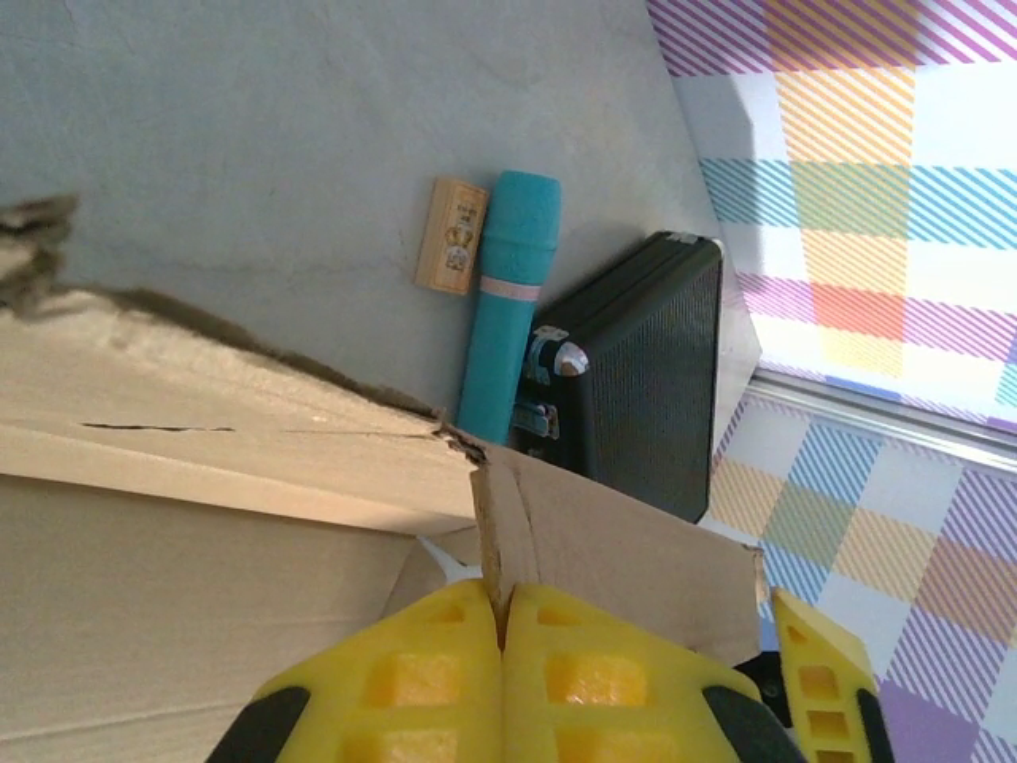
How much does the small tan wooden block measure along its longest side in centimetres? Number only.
6.1

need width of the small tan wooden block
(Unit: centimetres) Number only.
2.9

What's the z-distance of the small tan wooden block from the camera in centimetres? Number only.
34.2

